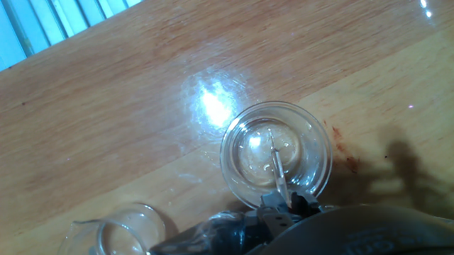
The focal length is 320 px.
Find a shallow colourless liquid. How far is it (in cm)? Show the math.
Position in the image: (254, 144)
Endpoints: (269, 120), (269, 186)
Apparent size = 186 − 120 = 66 px
Actual size ≈ 6.7 cm
Distance from the camera = focal length × actual size / apparent size = 320 × 6.7 / 66 = 32.5 cm
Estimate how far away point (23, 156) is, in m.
0.34
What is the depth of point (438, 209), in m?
0.33
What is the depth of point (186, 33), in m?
0.34
